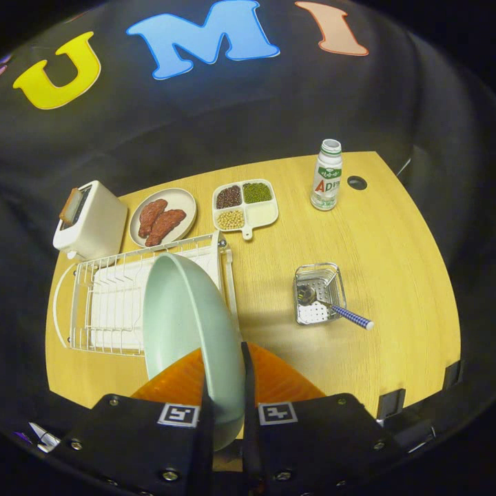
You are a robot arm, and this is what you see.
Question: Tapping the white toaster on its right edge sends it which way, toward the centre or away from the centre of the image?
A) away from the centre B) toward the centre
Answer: A

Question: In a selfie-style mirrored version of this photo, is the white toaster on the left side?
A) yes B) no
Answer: B

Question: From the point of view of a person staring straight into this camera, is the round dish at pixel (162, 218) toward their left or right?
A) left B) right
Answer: B

